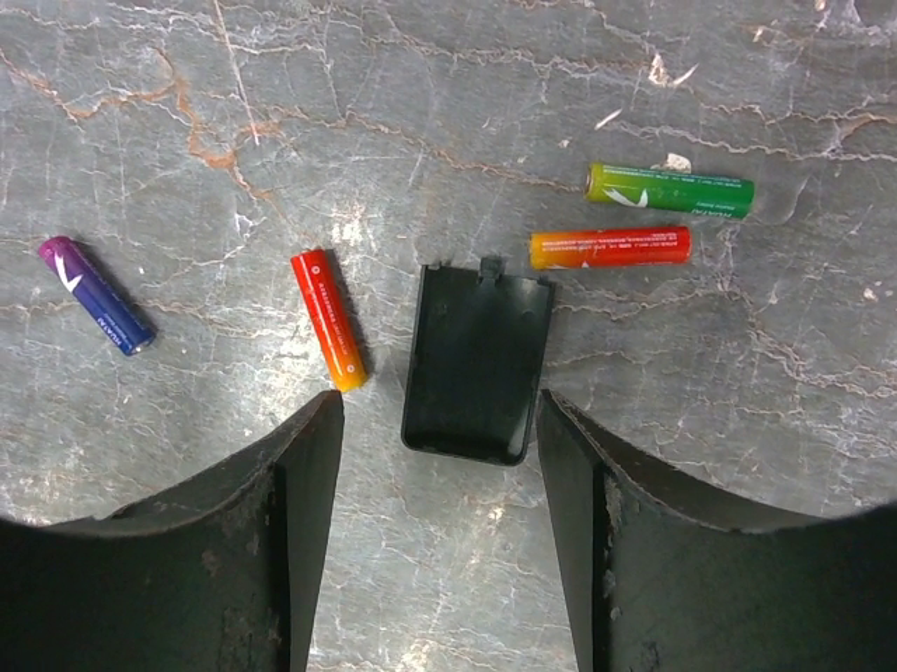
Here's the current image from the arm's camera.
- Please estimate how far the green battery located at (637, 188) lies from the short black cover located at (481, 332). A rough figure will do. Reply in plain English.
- It comes to 6 cm.
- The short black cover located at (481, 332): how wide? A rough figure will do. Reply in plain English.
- About 4 cm.
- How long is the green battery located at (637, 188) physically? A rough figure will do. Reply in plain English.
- I'd guess 4 cm.
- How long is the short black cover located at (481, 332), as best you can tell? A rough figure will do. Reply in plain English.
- About 6 cm, I think.
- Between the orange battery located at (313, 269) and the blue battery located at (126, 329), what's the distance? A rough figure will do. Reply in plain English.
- Close to 7 cm.
